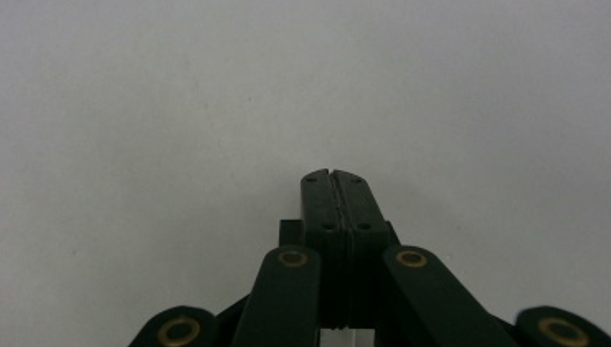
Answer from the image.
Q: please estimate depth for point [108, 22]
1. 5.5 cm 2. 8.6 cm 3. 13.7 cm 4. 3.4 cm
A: 3
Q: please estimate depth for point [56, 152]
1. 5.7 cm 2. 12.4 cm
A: 2
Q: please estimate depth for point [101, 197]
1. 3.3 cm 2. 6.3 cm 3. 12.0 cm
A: 3
